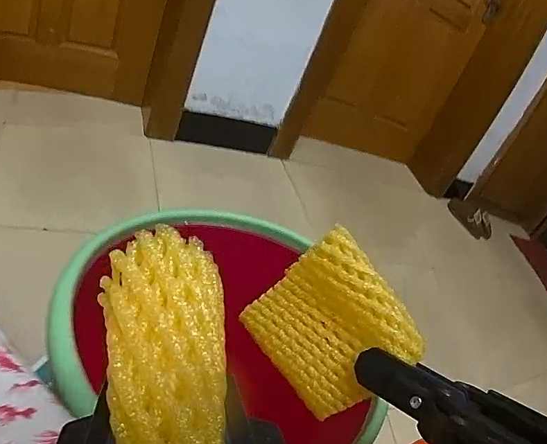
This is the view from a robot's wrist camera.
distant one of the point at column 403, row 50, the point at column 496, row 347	point at column 403, row 50
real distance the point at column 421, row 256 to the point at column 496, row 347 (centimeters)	45
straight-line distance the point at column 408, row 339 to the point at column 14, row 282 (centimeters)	87
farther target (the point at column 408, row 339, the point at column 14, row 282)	point at column 14, row 282
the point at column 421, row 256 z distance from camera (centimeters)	155
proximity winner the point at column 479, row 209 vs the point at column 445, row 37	point at column 445, row 37
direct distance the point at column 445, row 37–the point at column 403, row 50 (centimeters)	23
